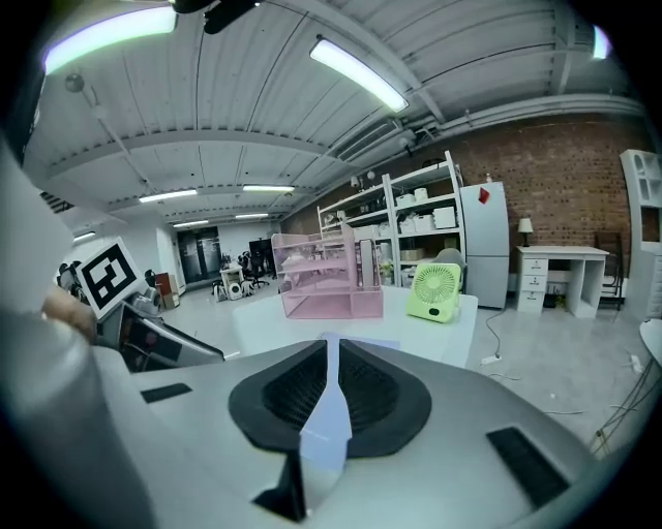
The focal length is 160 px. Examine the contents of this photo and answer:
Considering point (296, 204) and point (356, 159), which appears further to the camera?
point (296, 204)

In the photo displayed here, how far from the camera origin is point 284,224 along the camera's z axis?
20.164 feet

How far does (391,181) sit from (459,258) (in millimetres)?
1480

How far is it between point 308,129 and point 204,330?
12.092 feet

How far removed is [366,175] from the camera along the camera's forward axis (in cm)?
314.0

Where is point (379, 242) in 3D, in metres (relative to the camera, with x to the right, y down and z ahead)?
(0.897, -0.364, 2.709)

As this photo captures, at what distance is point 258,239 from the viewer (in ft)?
17.100

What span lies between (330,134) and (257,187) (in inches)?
73.41

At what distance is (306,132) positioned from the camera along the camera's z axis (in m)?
2.095

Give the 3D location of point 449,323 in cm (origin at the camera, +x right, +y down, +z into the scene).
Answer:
(29.6, 15.1, 31.3)

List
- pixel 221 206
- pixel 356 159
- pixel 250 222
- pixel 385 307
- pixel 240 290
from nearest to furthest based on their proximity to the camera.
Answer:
pixel 385 307
pixel 356 159
pixel 240 290
pixel 221 206
pixel 250 222

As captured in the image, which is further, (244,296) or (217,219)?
(217,219)

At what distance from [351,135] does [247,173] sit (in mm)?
2341

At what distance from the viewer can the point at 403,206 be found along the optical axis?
6.898 ft

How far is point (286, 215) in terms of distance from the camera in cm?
583.1

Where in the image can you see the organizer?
(323, 274)

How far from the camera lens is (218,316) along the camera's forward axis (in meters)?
2.585

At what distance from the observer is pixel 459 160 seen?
66.30 inches
